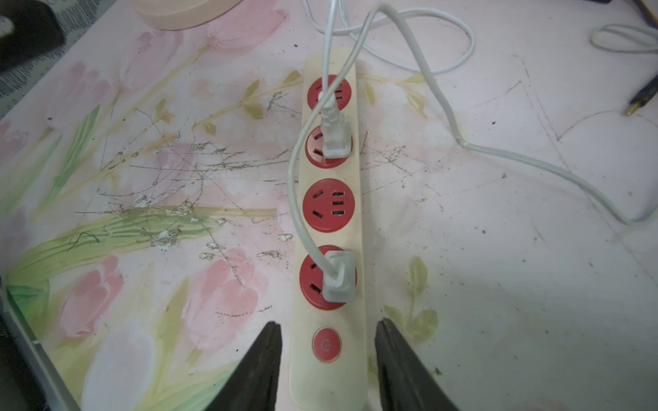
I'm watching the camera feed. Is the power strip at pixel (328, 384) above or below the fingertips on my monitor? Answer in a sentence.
The power strip at pixel (328, 384) appears below the fingertips in the camera image.
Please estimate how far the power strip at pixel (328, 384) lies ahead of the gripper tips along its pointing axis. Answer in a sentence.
In the gripper's forward direction, the gap from the tips to the power strip at pixel (328, 384) measures 1.1 cm.
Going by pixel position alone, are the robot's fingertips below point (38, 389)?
No.
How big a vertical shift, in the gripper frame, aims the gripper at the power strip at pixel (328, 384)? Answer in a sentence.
The up/down move of the end effector in its own frame that lines it up with the power strip at pixel (328, 384) is 5.8 cm down.
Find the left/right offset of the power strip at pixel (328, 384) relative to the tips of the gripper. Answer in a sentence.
The lateral offset of the power strip at pixel (328, 384) from the gripper fingertips is 0.1 cm right.
